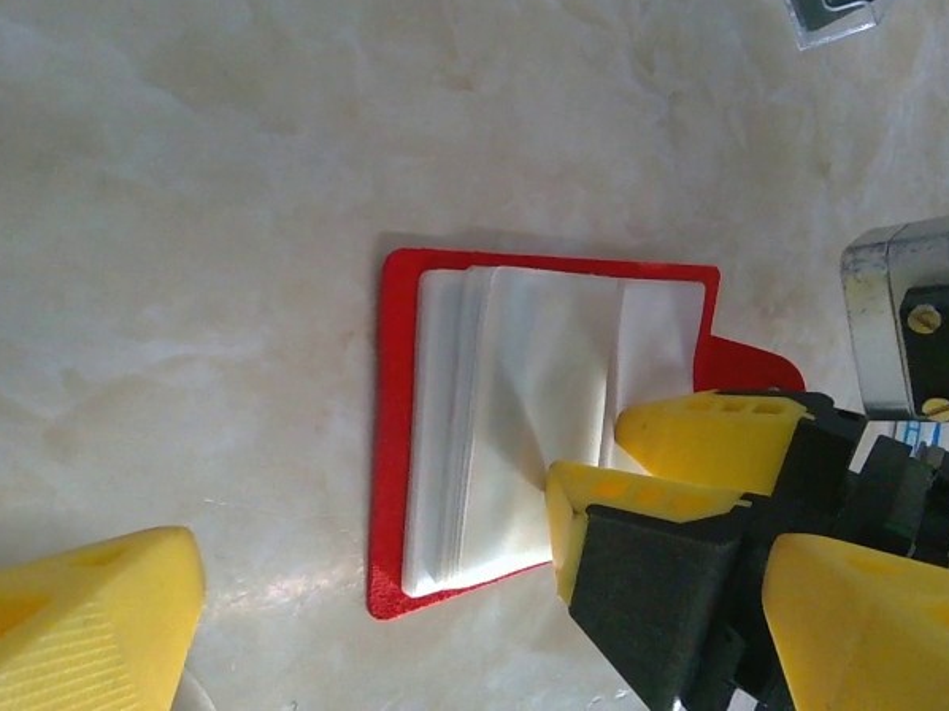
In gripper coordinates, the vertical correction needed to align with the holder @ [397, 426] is 0.026 meters down.
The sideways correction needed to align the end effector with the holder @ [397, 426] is 0.024 meters to the left.
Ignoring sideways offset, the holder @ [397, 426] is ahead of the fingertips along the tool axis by 0.074 meters.
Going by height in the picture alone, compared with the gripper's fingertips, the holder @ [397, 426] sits higher.
